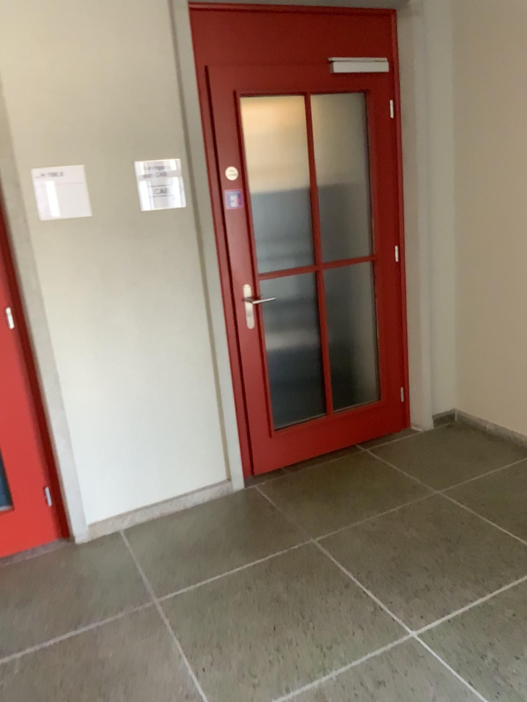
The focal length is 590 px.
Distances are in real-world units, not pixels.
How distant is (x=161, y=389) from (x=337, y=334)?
4.62 feet

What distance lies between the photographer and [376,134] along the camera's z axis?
3.25m

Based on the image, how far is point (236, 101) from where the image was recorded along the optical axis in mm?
2840

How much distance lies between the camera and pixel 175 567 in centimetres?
253

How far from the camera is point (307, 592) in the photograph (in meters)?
2.30

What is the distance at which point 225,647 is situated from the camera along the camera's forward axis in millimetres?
2061

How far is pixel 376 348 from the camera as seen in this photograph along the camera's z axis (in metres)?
3.62

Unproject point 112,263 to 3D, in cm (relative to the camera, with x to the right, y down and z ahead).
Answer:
(-68, -36, 268)

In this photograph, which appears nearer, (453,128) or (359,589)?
(359,589)

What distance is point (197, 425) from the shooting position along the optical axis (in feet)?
9.91

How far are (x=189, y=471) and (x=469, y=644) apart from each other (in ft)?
5.10

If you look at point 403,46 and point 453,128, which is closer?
point 403,46

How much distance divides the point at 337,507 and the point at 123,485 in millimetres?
1057

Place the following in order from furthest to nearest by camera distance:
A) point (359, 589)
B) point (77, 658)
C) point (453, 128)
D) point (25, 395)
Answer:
point (453, 128) → point (25, 395) → point (359, 589) → point (77, 658)

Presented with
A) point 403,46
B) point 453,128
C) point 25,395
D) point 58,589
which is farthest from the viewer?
point 453,128

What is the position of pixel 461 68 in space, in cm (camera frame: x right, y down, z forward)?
(108, -150, 321)

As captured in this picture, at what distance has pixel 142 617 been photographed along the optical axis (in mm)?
2246

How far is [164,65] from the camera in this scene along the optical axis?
2613mm

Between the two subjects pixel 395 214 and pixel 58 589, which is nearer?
pixel 58 589

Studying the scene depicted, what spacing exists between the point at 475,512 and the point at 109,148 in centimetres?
232

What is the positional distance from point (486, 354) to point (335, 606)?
188 centimetres

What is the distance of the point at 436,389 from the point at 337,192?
137 cm

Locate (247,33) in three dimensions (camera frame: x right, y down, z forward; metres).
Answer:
(-0.07, -1.49, 2.83)
